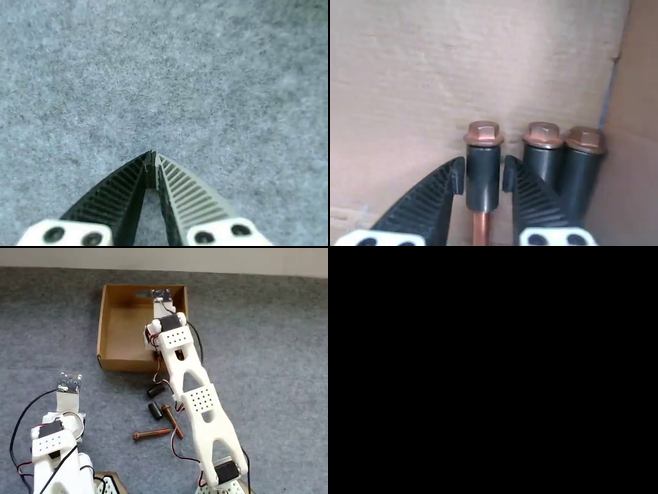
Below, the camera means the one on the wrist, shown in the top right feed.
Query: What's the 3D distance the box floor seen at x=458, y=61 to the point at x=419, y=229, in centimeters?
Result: ~9.3cm
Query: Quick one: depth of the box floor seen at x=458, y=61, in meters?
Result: Depth: 0.139m.
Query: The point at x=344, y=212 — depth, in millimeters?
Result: It's roughly 161mm from the lens.
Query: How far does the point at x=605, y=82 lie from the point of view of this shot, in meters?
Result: Somewhere near 0.136m.
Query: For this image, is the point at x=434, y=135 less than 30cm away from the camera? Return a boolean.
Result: true
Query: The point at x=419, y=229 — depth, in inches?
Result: 3.1in from the camera.
